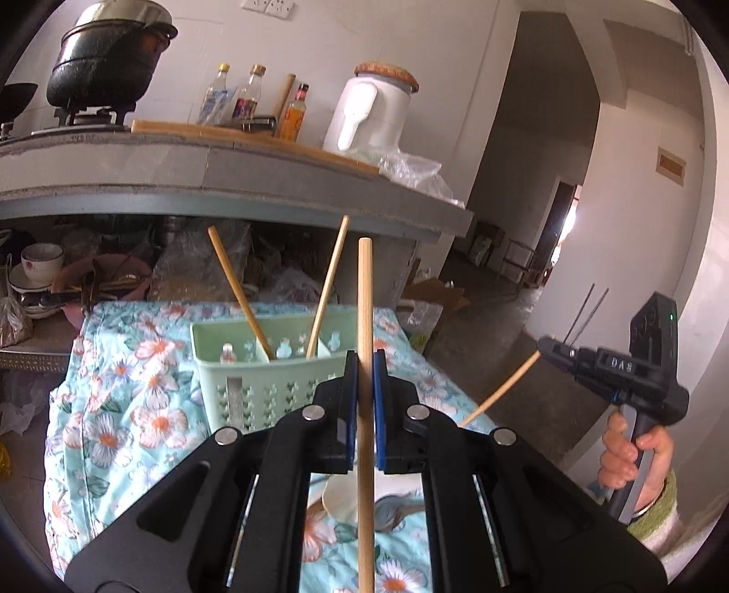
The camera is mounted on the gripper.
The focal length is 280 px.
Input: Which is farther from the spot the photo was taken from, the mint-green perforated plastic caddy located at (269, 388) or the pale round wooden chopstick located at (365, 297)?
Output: The mint-green perforated plastic caddy
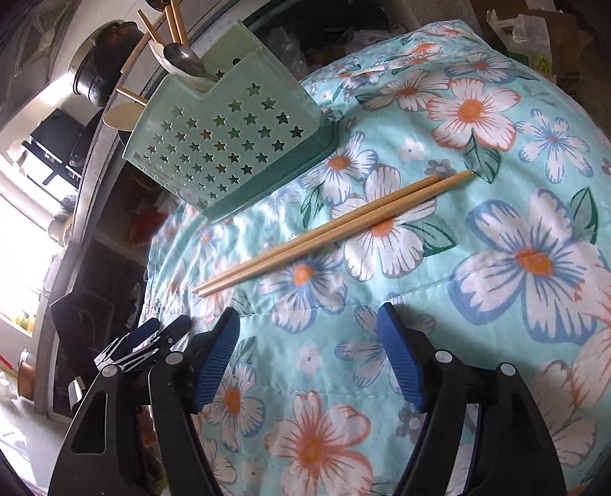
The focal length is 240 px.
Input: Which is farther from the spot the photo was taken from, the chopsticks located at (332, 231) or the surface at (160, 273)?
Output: The surface at (160, 273)
